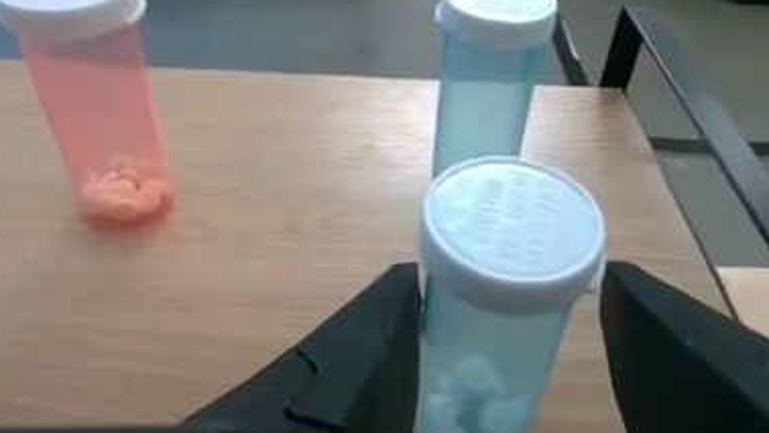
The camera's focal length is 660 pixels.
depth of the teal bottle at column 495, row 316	3.6 in
